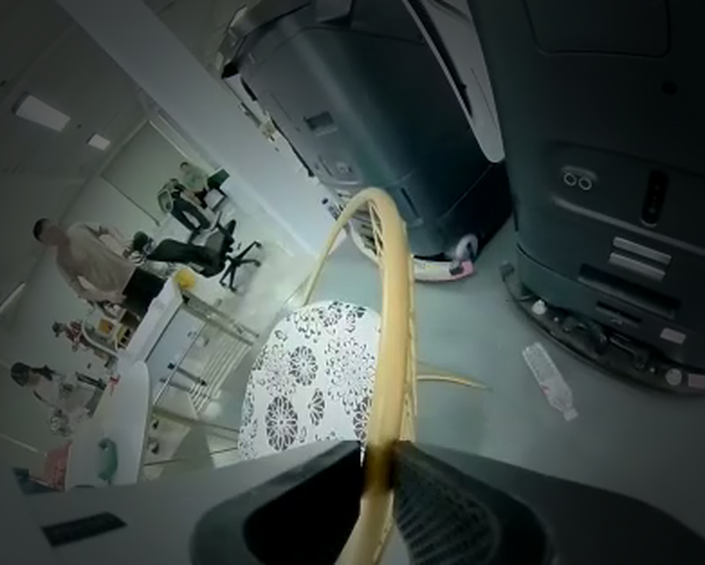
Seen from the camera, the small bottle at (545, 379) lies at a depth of 597 mm.
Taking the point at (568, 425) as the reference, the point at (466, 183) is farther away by 334 mm.
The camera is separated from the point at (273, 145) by 1223 mm.
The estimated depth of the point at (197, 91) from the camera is 965 mm.
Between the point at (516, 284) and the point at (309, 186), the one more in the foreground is the point at (516, 284).
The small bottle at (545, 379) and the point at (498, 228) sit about 638 mm from each other.
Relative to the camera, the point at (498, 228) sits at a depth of 1007 mm.
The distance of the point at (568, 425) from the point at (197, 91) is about 1729 mm.
